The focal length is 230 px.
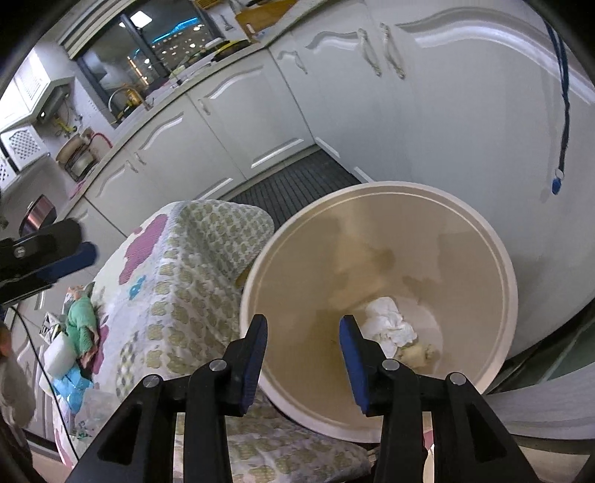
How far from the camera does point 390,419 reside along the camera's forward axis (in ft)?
0.16

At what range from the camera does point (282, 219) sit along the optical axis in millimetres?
1021

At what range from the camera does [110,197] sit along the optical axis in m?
1.02

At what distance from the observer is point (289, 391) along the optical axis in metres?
0.17

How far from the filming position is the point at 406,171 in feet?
1.53

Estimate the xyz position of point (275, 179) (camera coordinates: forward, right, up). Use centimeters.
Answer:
(125.0, -13.3, 48.8)

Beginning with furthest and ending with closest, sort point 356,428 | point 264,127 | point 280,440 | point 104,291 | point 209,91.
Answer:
point 264,127 → point 209,91 → point 104,291 → point 280,440 → point 356,428

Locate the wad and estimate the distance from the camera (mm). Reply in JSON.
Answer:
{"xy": [417, 355], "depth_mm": 331}

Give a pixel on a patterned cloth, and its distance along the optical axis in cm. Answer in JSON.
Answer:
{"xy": [193, 282], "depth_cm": 24.1}

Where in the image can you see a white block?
(60,353)

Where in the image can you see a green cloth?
[80, 316]

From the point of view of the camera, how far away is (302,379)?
0.22m

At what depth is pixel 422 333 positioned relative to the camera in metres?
0.35

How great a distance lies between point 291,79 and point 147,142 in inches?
32.17

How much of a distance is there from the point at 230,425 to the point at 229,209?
1.232 feet

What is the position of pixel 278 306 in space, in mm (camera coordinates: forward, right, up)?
(264, -24, -49)

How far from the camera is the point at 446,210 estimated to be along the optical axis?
205 millimetres

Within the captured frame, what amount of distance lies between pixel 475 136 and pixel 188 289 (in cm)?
41.1

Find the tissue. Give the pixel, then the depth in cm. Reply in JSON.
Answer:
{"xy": [389, 327], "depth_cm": 37.4}

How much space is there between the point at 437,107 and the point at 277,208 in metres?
0.90

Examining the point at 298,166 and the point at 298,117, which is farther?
the point at 298,166

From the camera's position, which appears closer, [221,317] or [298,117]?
[221,317]
